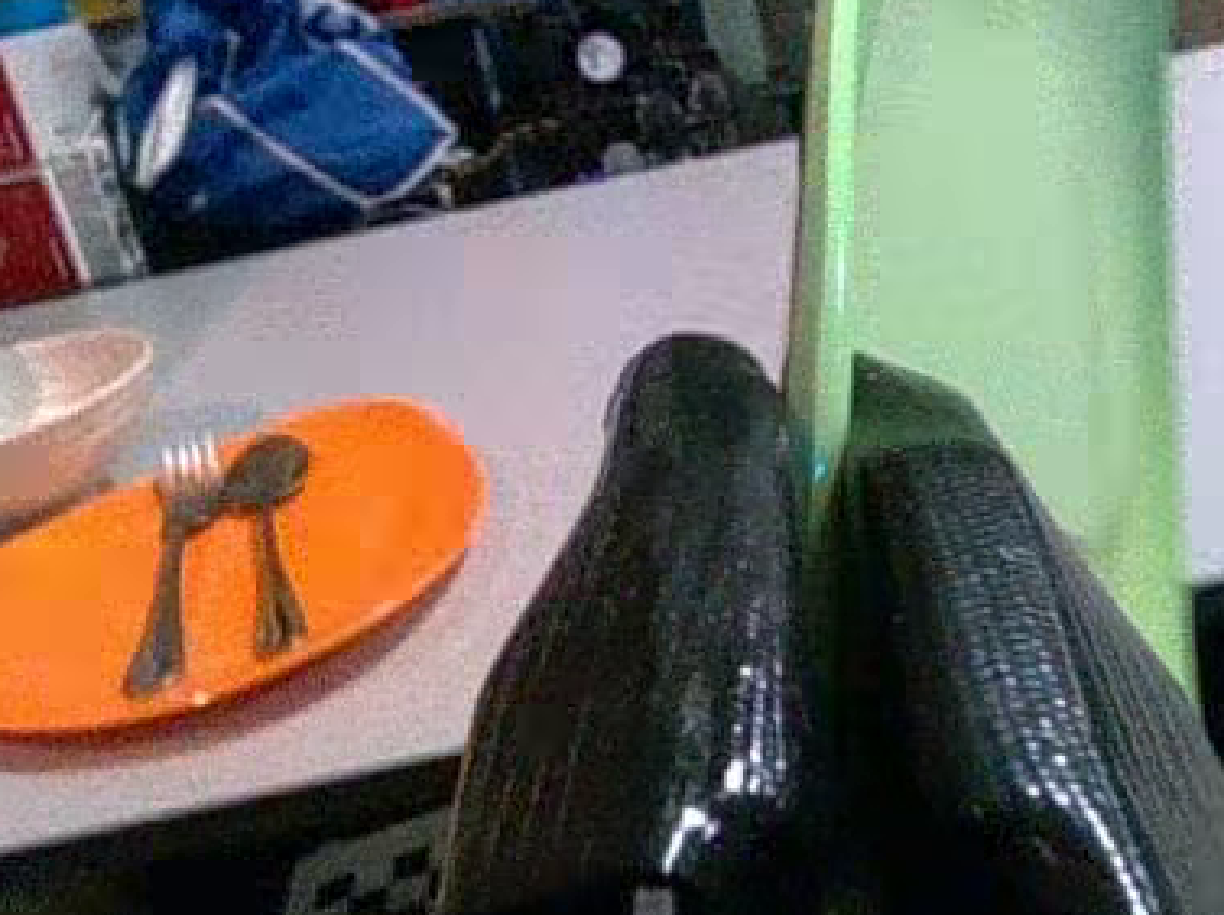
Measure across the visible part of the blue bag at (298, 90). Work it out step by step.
Actual size: about 25.1 cm
Edges: (113, 133), (408, 65)
Apparent size = sqrt((408 - 113)^2 + (133 - 65)^2) = 303 px
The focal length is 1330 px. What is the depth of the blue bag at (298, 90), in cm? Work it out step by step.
Distance from the camera = focal length * actual size / apparent size = 1330 * 25.1 / 303 = 110.2 cm
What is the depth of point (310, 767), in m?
0.384
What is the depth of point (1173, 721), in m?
0.065
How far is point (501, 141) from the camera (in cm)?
126.9
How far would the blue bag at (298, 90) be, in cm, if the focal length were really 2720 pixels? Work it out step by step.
Distance from the camera = focal length * actual size / apparent size = 2720 * 25.1 / 303 = 225.3 cm
